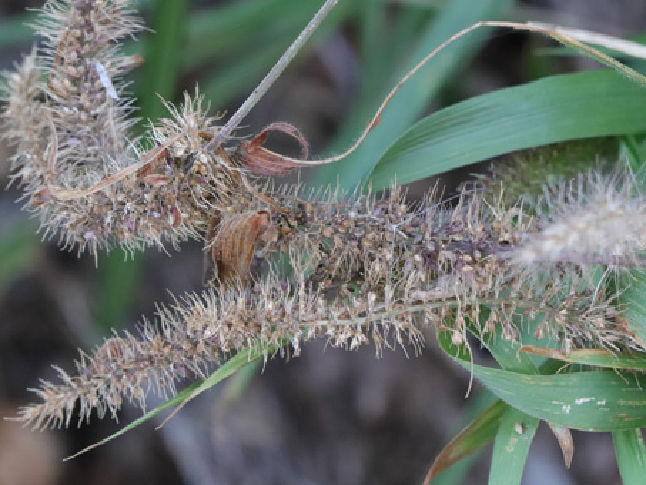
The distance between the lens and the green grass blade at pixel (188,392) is 19 centimeters.
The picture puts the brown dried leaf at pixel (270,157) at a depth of 18 centimeters.
